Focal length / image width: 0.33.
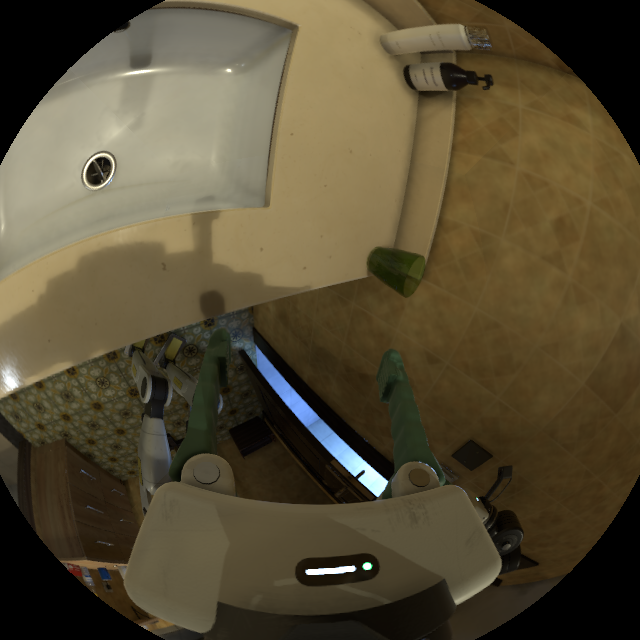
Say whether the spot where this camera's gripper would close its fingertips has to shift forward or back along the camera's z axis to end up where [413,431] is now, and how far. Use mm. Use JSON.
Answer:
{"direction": "back", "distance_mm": 85}

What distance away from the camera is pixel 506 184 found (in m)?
0.224

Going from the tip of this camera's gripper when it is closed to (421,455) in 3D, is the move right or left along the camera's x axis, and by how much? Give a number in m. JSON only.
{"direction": "right", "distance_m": 0.055}

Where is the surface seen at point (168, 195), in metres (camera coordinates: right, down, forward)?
(-0.225, -0.185, 0.224)

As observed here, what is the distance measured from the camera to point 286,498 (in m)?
1.310

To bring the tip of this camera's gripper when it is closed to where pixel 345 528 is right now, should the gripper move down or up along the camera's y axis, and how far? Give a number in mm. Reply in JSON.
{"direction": "down", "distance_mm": 21}

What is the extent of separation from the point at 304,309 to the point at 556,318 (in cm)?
77.8

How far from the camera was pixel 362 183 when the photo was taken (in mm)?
295

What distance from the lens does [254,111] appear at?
0.622 ft

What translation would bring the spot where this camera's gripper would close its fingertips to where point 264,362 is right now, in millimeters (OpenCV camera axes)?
(-400, 284, 1354)

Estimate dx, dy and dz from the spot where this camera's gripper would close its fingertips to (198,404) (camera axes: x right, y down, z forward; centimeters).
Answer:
(-4.7, 1.0, -8.9)

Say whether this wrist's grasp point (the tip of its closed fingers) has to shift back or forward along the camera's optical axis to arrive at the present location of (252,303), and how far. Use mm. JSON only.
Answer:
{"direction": "forward", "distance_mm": 107}

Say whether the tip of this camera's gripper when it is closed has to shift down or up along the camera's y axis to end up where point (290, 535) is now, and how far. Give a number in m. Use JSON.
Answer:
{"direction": "down", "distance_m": 0.020}

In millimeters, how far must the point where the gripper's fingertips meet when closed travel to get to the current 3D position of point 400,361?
76

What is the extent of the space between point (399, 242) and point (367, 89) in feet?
1.066

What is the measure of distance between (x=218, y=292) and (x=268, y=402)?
1186 millimetres

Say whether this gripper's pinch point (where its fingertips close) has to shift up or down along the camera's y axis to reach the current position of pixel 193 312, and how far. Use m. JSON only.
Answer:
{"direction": "up", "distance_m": 0.039}

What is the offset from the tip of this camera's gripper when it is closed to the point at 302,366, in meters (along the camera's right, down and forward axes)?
(-0.069, 0.183, 0.790)

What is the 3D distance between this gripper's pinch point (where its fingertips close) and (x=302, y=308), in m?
0.661

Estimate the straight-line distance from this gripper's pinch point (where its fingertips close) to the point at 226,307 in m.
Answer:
0.144
